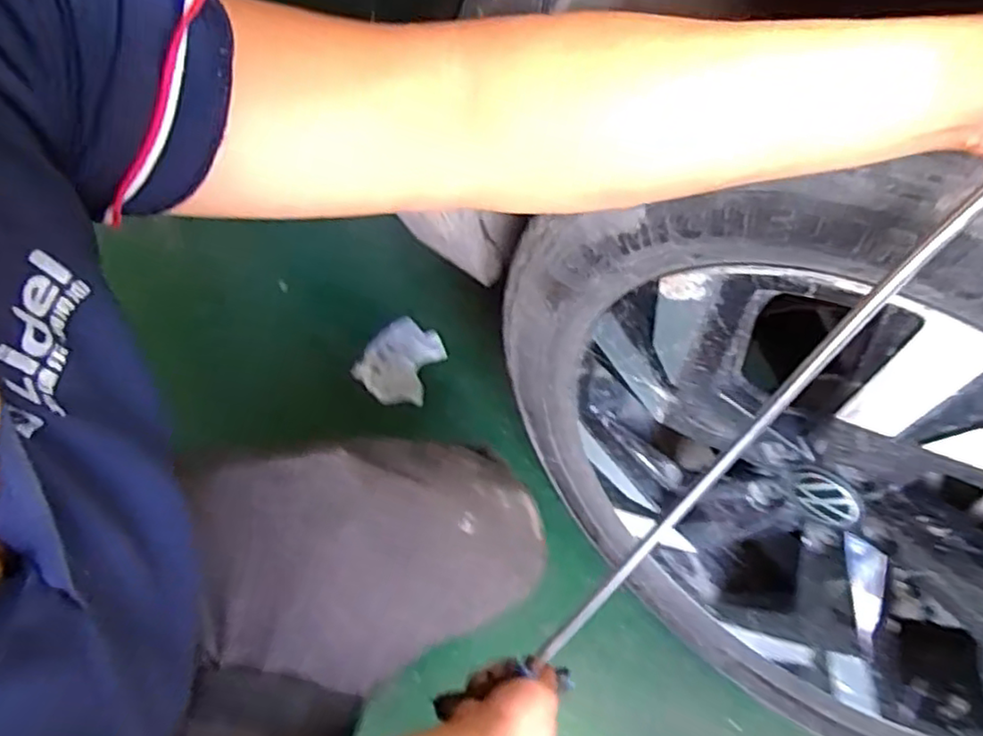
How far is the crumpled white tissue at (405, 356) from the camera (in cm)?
108.7
